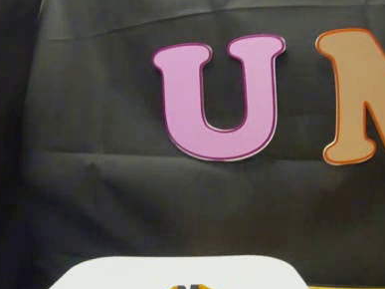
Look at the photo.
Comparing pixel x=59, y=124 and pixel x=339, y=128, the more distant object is pixel x=59, y=124.
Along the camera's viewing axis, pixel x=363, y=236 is 60.3 centimeters out.
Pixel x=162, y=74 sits 73.3 centimeters from the camera.
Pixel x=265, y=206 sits 68.0 centimeters from the camera.
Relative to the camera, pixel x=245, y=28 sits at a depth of 65.5 centimeters.
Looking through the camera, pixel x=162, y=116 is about 74.2 centimeters away.
